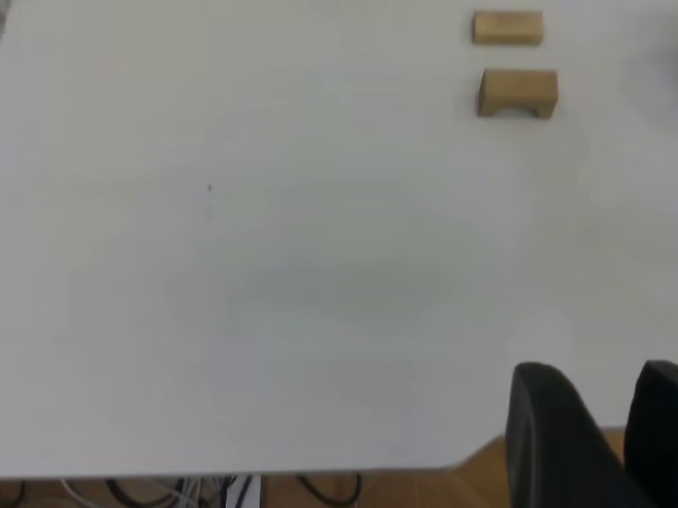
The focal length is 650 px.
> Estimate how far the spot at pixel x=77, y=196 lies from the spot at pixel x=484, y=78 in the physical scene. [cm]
~36.1cm
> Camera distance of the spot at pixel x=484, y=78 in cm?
~55.9cm
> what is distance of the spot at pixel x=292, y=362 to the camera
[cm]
~48.7cm
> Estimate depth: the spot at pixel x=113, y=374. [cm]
~48.8cm
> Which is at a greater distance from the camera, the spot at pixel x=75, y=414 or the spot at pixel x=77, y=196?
the spot at pixel x=77, y=196
